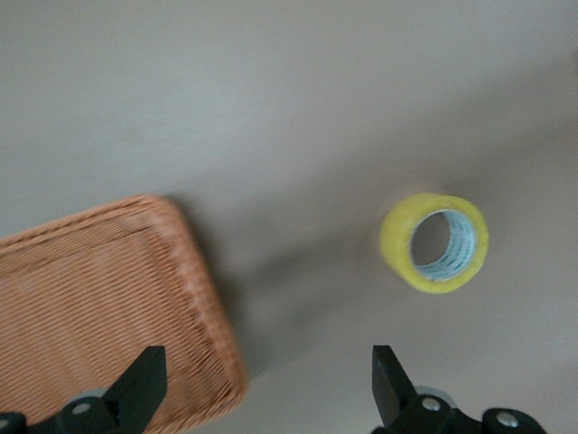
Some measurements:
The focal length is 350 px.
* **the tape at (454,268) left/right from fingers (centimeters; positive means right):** 19.6
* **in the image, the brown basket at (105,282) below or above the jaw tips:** above
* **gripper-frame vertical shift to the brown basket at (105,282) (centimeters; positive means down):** 2.4
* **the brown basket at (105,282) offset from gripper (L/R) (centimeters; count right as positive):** -19.4
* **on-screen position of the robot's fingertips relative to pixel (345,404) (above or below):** above
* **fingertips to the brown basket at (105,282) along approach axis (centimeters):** 21.4
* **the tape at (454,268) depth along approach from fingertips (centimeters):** 23.3
